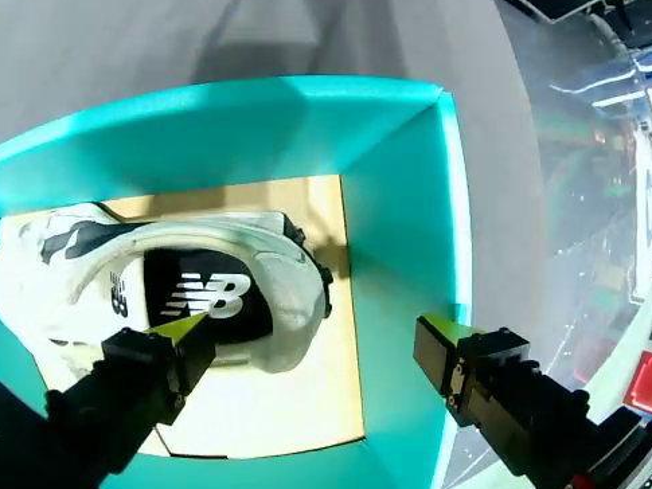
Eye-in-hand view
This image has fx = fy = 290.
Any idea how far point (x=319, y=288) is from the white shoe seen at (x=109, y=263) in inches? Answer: ~4.1 inches
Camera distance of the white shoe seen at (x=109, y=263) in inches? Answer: ~4.2 inches
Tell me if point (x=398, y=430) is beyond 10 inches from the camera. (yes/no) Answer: no
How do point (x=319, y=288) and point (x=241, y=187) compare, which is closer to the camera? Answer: point (x=319, y=288)
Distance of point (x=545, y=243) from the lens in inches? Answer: ~11.8 inches
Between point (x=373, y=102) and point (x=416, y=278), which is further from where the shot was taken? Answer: point (x=416, y=278)
